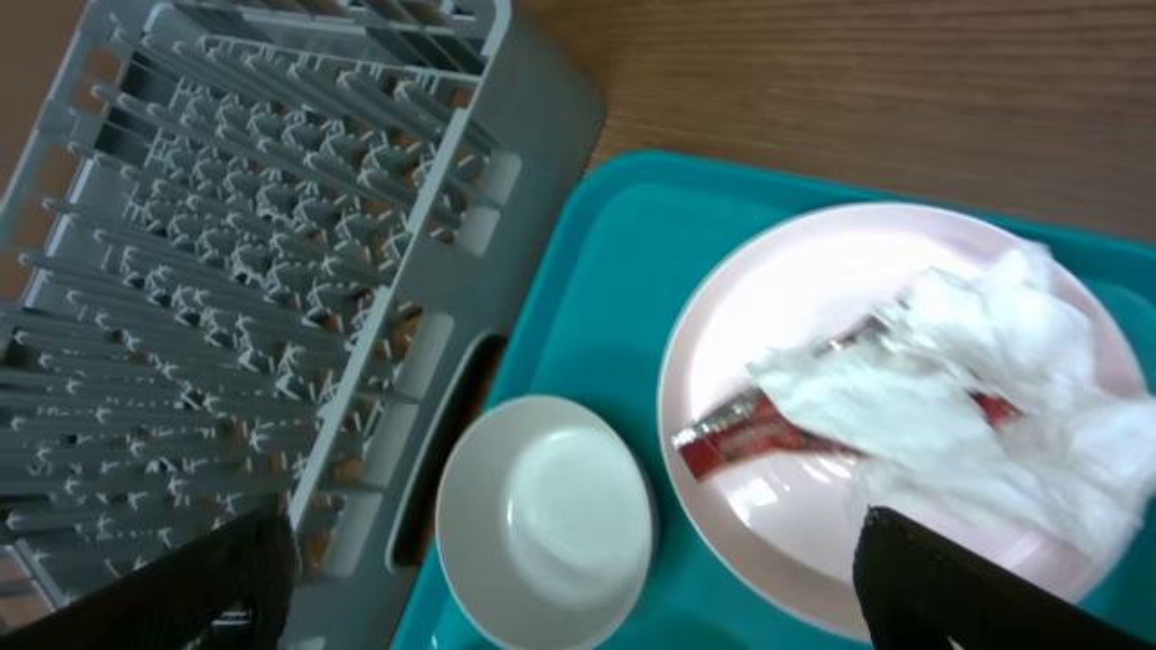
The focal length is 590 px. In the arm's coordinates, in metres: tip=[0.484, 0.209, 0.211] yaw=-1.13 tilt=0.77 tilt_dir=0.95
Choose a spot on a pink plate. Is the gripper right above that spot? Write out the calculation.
Pink plate: at (759, 325)
Going straight down, the gripper lands at: (758, 487)
Offset right in the picture: about 0.005 m
Offset up in the picture: about 0.077 m
Picture right, in the arm's axes = (cos(yaw), sin(yaw)) = (cos(-1.13), sin(-1.13)) = (0.427, -0.904)
Picture up, in the arm's axes = (-sin(yaw), cos(yaw)) = (0.904, 0.427)
Move = offset right * picture right + offset up * picture up = 0.005 * (0.427, -0.904) + 0.077 * (0.904, 0.427) = (0.072, 0.028) m
New position = tip + move = (0.484, 0.209) + (0.072, 0.028) = (0.556, 0.237) m
Length of the move = sqrt(0.072^2 + 0.028^2) = 0.077 m
Lined up (within 0.02 m)? 0.077 >= 0.02, so no
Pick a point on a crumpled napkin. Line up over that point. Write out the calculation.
Crumpled napkin: at (985, 390)
Going straight down, the gripper lands at: (758, 487)
Offset right in the picture: about 0.091 m
Offset up in the picture: about 0.039 m
Picture right, in the arm's axes = (cos(yaw), sin(yaw)) = (cos(-1.13), sin(-1.13)) = (0.427, -0.904)
Picture up, in the arm's axes = (-sin(yaw), cos(yaw)) = (0.904, 0.427)
Move = offset right * picture right + offset up * picture up = 0.091 * (0.427, -0.904) + 0.039 * (0.904, 0.427) = (0.074, -0.066) m
New position = tip + move = (0.484, 0.209) + (0.074, -0.066) = (0.558, 0.143) m
Length of the move = sqrt(0.074^2 + (-0.066)^2) = 0.099 m
Lined up before the move (within 0.02 m)? 0.099 >= 0.02, so no
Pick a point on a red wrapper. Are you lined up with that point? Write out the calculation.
Red wrapper: at (745, 434)
Going straight down, the gripper lands at: (758, 487)
Offset right in the picture: about 0.000 m
Offset up in the picture: about 0.023 m
Picture right, in the arm's axes = (cos(yaw), sin(yaw)) = (cos(-1.13), sin(-1.13)) = (0.427, -0.904)
Picture up, in the arm's axes = (-sin(yaw), cos(yaw)) = (0.904, 0.427)
Move = offset right * picture right + offset up * picture up = 0.000 * (0.427, -0.904) + 0.023 * (0.904, 0.427) = (0.021, 0.010) m
New position = tip + move = (0.484, 0.209) + (0.021, 0.010) = (0.505, 0.219) m
Length of the move = sqrt(0.021^2 + 0.010^2) = 0.023 m
Lined up (within 0.02 m)? 0.023 >= 0.02, so no
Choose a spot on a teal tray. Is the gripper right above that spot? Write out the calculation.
Teal tray: at (605, 235)
Going straight down, the gripper lands at: (758, 487)
Offset right in the picture: about -0.080 m
Offset up in the picture: about 0.142 m
Picture right, in the arm's axes = (cos(yaw), sin(yaw)) = (cos(-1.13), sin(-1.13)) = (0.427, -0.904)
Picture up, in the arm's axes = (-sin(yaw), cos(yaw)) = (0.904, 0.427)
Move = offset right * picture right + offset up * picture up = -0.080 * (0.427, -0.904) + 0.142 * (0.904, 0.427) = (0.094, 0.133) m
New position = tip + move = (0.484, 0.209) + (0.094, 0.133) = (0.578, 0.342) m
Length of the move = sqrt(0.094^2 + 0.133^2) = 0.163 m
Lined up (within 0.02 m)? 0.163 >= 0.02, so no
